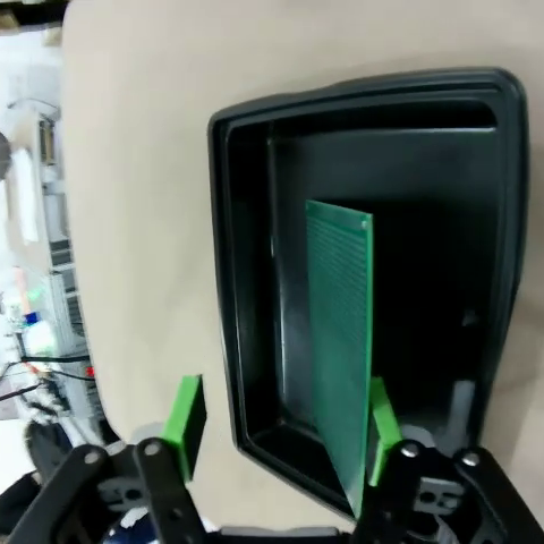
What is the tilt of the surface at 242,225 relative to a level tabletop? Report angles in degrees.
85°
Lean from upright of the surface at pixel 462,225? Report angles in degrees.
89°
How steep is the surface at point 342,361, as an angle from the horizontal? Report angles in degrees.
36°
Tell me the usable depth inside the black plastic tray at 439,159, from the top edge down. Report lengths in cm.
3 cm
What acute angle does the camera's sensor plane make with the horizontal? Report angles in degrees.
48°
